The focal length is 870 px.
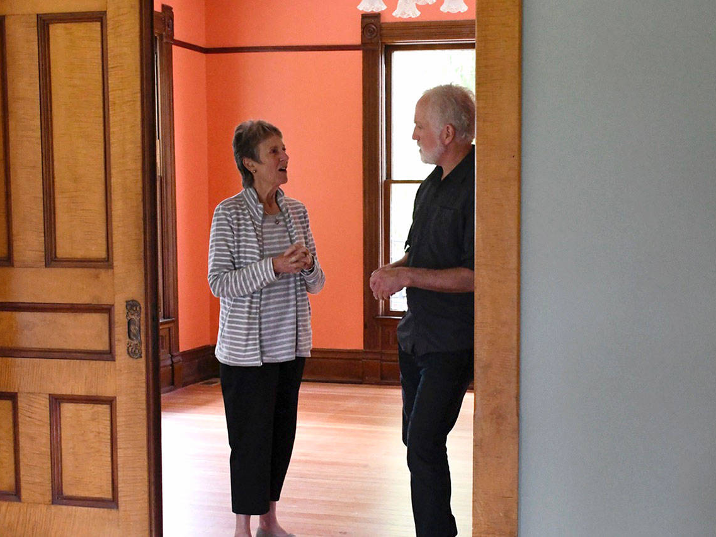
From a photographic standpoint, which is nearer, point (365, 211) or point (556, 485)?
point (556, 485)

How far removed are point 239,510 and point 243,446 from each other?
0.28 meters

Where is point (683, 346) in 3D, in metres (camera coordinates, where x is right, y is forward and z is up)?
(0.96, 2.55, -0.23)

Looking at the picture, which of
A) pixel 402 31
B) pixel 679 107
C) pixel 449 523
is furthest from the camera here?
pixel 402 31

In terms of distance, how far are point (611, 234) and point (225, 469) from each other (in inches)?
127

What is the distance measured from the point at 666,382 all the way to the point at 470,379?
0.95 metres

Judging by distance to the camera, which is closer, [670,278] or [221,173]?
[670,278]

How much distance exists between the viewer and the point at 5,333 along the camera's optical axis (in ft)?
11.1

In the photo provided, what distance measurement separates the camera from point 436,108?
3.30m

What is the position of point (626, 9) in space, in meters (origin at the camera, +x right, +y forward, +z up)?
(0.79, 2.55, 0.76)

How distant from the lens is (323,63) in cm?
766

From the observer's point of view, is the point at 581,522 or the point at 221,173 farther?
the point at 221,173

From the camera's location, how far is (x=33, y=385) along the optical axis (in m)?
3.38

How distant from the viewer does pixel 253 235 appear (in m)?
3.71

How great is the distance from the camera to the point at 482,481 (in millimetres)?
2699

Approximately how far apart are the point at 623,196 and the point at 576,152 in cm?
19

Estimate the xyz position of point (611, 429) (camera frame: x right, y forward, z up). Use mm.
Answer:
(762, 2604, -484)

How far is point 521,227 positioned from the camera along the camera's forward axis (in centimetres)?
265

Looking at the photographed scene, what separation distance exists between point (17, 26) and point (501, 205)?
1.98m

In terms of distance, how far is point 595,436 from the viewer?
8.60 feet

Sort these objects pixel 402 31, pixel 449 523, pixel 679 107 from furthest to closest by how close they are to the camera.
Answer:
pixel 402 31
pixel 449 523
pixel 679 107

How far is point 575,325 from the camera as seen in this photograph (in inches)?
103

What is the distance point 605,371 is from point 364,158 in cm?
519
